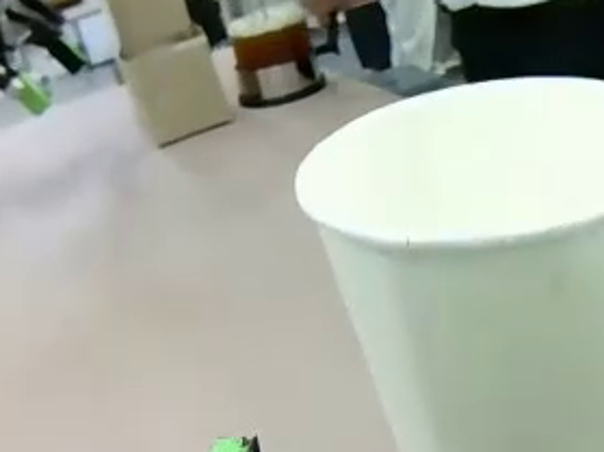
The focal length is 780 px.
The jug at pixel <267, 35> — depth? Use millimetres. 807 mm.
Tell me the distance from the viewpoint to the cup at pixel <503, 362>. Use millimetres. 148 mm.
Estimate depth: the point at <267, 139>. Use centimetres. 72.7 cm.
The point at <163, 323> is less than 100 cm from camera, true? Yes.
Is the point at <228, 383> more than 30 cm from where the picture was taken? Yes.
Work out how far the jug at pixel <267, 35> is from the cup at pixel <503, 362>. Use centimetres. 70.0 cm.
